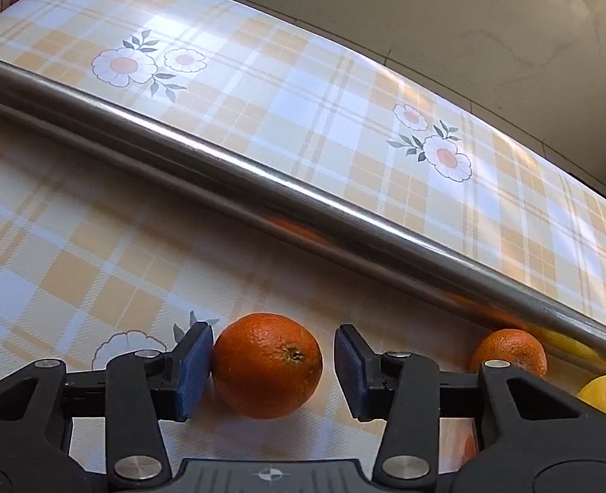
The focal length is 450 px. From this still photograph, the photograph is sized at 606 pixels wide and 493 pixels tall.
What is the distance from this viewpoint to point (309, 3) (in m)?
1.20

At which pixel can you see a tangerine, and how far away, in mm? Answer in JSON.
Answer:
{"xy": [266, 366], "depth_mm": 137}

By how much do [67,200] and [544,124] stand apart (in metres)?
1.47

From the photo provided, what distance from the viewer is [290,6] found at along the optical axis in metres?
1.22

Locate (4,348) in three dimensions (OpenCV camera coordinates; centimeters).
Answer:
(-11.2, 4.0, 14.2)

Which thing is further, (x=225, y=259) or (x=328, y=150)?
(x=328, y=150)

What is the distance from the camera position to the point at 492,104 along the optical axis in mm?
1296

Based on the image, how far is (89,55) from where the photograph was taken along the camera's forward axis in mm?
238

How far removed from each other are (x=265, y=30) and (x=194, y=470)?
0.32 meters

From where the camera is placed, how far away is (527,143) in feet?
4.36

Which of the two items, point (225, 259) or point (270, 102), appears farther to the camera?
point (270, 102)

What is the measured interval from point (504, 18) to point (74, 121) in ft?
4.15

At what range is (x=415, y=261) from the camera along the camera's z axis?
0.20 metres

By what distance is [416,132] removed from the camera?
0.29 meters

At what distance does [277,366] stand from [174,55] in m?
0.21

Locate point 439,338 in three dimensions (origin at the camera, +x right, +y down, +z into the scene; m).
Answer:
(0.066, 0.045, 0.210)

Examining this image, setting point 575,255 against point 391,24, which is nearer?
point 575,255

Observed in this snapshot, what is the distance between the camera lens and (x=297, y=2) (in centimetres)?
120.6
